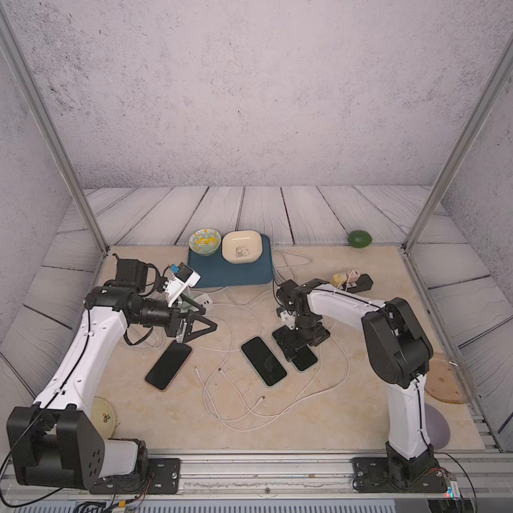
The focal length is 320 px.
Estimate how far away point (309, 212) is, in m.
1.160
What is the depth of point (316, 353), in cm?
95.0
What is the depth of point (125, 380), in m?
0.901
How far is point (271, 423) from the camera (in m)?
0.827
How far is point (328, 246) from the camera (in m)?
1.251
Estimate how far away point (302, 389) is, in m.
0.878
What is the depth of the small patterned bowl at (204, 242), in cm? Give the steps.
Opposite edges: (188, 242), (221, 242)
Real size ~ 12.0 cm
Apparent size = 221 - 188 = 33 px
Distance = focal length * real size / apparent size = 320 * 12.0 / 33 = 116.4 cm
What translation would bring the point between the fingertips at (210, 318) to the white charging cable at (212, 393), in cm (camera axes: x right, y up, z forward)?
-0.7, -22.5, 14.4
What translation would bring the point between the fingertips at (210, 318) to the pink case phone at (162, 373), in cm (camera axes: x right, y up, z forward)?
-15.0, -18.1, 17.9
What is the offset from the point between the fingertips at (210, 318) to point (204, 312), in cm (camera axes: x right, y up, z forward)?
-1.9, 0.9, 4.2
